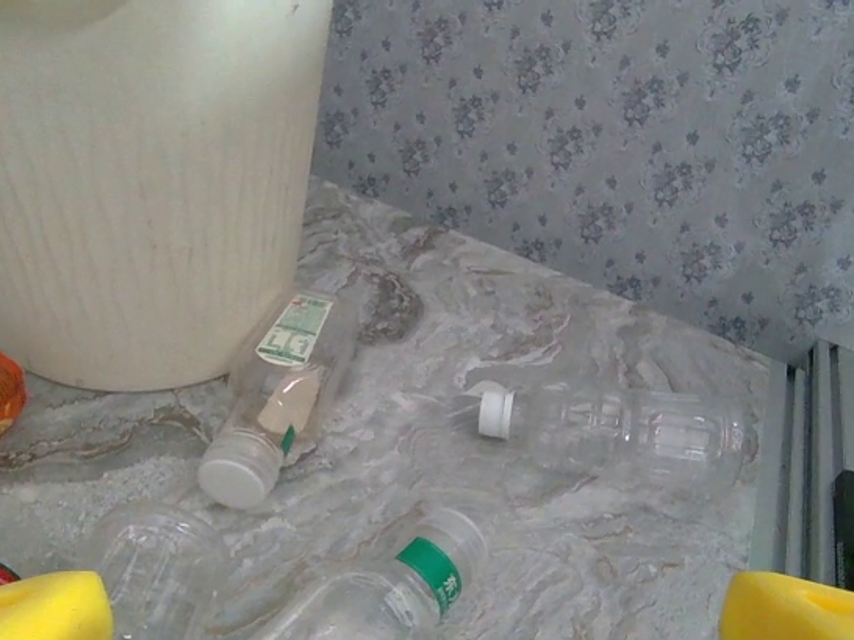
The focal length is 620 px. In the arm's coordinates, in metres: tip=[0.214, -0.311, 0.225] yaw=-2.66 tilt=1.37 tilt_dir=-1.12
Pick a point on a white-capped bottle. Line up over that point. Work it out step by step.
White-capped bottle: pixel (272, 407)
Spot straight below the gripper: below the picture
Offset right in the picture ~ -0.058 m
Offset up in the picture ~ 0.219 m
Picture right, in the arm's axes = (cos(yaw), sin(yaw)) = (cos(-2.66), sin(-2.66)) = (-0.886, -0.463)
Picture up, in the arm's axes = (-sin(yaw), cos(yaw)) = (0.463, -0.886)
Move = offset right * picture right + offset up * picture up = -0.058 * (-0.886, -0.463) + 0.219 * (0.463, -0.886) = (0.153, -0.167) m
Goal = tip + move = (0.214, -0.311) + (0.153, -0.167) = (0.367, -0.478) m
Length of the move = sqrt(0.153**2 + (-0.167)**2) = 0.226 m
Already lined up (within 0.02 m)? 0.226 >= 0.02, so no
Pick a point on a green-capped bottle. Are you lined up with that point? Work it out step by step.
Green-capped bottle: pixel (366, 626)
Spot straight below the gripper: below the picture
Offset right in the picture ~ 0.004 m
Offset up in the picture ~ 0.085 m
Picture right, in the arm's axes = (cos(yaw), sin(yaw)) = (cos(-2.66), sin(-2.66)) = (-0.886, -0.463)
Picture up, in the arm's axes = (-sin(yaw), cos(yaw)) = (0.463, -0.886)
Move = offset right * picture right + offset up * picture up = 0.004 * (-0.886, -0.463) + 0.085 * (0.463, -0.886) = (0.036, -0.077) m
Goal = tip + move = (0.214, -0.311) + (0.036, -0.077) = (0.250, -0.388) m
Length of the move = sqrt(0.036**2 + (-0.077)**2) = 0.085 m
Lined up (within 0.02 m)? 0.085 >= 0.02, so no
